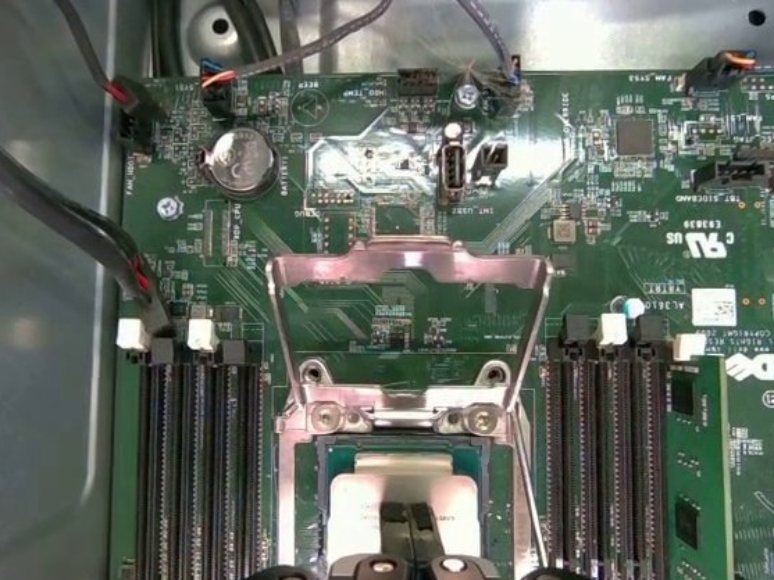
**Looking at the chip seen at <635, 132>, how wide is it in m?**
around 0.011m

**distance camera the chip seen at <635, 132>
In m, please.**
around 0.171m

**Along the viewing direction, how far away is the green motherboard seen at <663, 199> in m?**
around 0.169m

